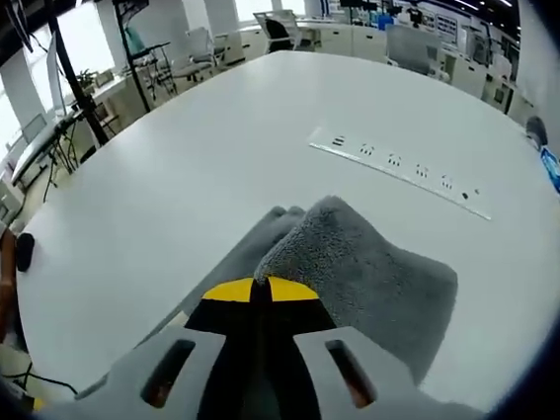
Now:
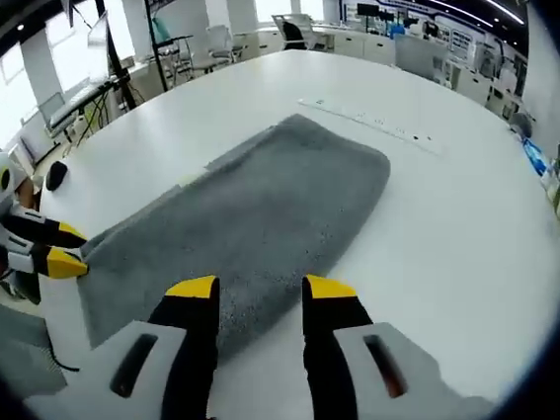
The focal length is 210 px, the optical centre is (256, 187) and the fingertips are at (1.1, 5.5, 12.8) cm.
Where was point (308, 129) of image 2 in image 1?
[357, 237]
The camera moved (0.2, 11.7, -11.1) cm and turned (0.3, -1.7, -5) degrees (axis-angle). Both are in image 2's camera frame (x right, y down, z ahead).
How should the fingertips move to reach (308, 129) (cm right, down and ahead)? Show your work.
Match in image 1: (357, 237)
Lens distortion: large, but it mostly cancels out here
Without the rotation = (357, 237) rotated by (-0.3, 1.7, 5) degrees = (360, 248)
Shift in y = 248 - 129 = 119 px
Pixels from centre = 248 - 187 = 61 px
Depth = (focal length · move down - pixels from centre · move ahead) / shift = (210 · 11.7 - 61 · (-11.1)) / 119 = (2457 - (-677.1)) / 119 = 3134.1 / 119 = 26.3 cm
Right of the camera ≈ 6.9 cm
Down from the camera ≈ -7.5 cm
From the fingertips = (right, down, depth) - fingertips = (6.9, -7.5, 26.3) - (1.1, 5.5, 12.8) = (5.8, -13.0, 13.5) cm
Is that point where the fingertips would close? no
